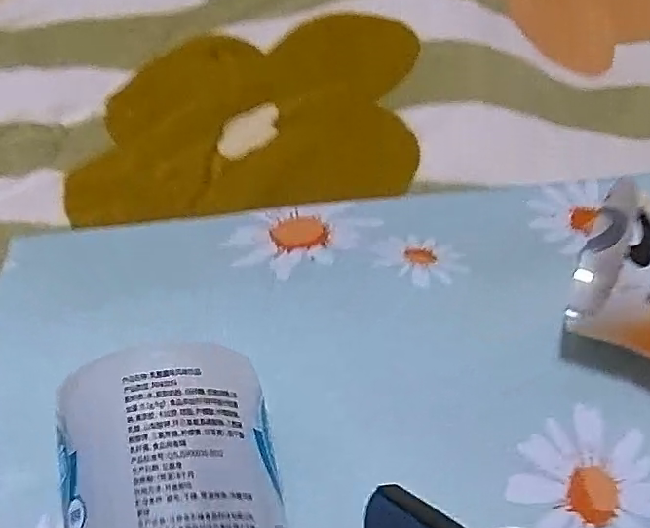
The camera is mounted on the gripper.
The distance between the lens and the striped flower quilt seen at [67, 45] is 24.5 in.
In this image, the depth of the white cup seen at [171, 493] is roughly 6.4 in.
The distance between the lens and the spot at [24, 133] is 22.2 in.
